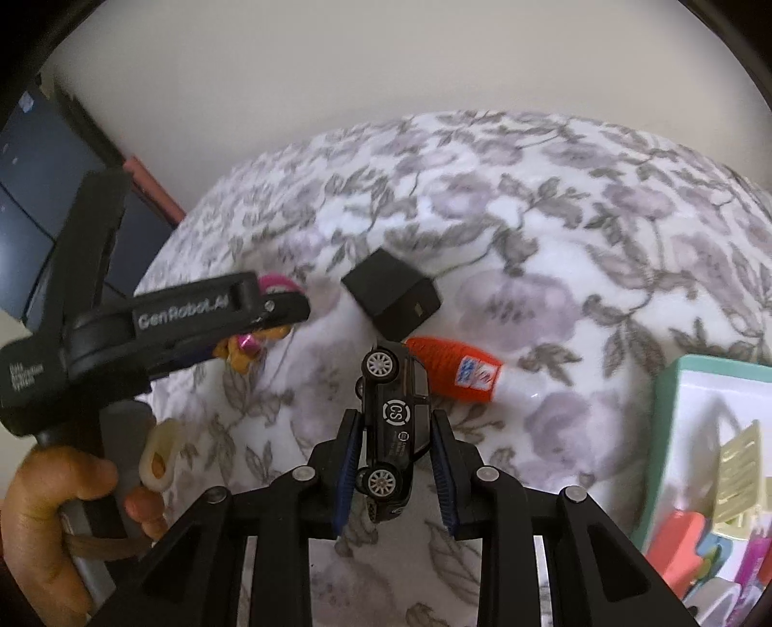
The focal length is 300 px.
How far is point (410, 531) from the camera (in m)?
0.129
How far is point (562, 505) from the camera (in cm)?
6.3
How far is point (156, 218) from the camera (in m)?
1.021
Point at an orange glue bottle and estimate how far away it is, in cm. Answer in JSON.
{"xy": [454, 369], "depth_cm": 14.2}
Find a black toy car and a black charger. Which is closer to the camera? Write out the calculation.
Black toy car: pixel (393, 425), depth ≈ 10.6 cm
Black charger: pixel (393, 301), depth ≈ 16.0 cm
Compare the depths: 10.6 < 16.0
Answer: black toy car
